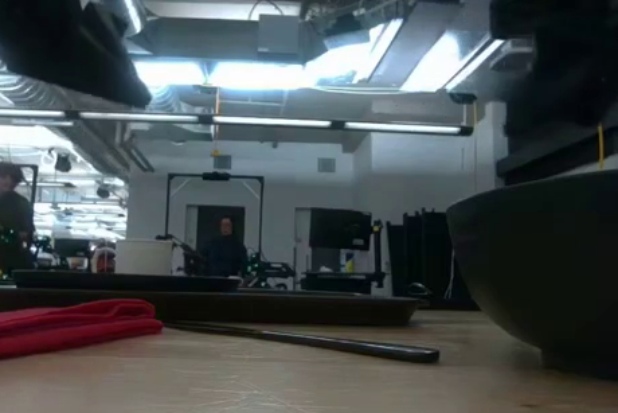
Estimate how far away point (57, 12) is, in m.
0.256
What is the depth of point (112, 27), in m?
0.362
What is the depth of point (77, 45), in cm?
26.9
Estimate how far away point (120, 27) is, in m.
0.361
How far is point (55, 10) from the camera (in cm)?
25.4
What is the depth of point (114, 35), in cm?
36.4
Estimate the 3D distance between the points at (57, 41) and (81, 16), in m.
0.021
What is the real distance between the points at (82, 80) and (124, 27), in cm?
11.5
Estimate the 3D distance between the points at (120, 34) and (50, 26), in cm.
11.2
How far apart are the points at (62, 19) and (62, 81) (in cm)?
3.5
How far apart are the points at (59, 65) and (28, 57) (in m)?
0.017
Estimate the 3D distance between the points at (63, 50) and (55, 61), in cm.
0.8
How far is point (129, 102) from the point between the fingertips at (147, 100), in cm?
1.2
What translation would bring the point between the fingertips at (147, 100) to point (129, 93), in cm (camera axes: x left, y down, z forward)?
0.9, -0.2, -0.7
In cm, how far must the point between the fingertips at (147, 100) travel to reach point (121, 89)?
1.7
